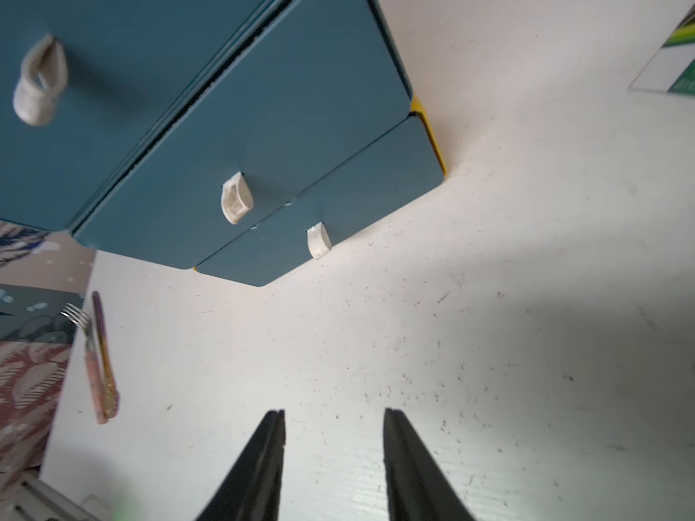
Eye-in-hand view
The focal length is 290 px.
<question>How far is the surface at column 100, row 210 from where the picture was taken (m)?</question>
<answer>0.141 m or so.</answer>
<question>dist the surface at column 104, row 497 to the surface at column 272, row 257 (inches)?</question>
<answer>I get 13.3 in.</answer>
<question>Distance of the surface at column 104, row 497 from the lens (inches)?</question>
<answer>Maybe 12.2 in.</answer>
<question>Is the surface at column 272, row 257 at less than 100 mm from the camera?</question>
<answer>Nope</answer>
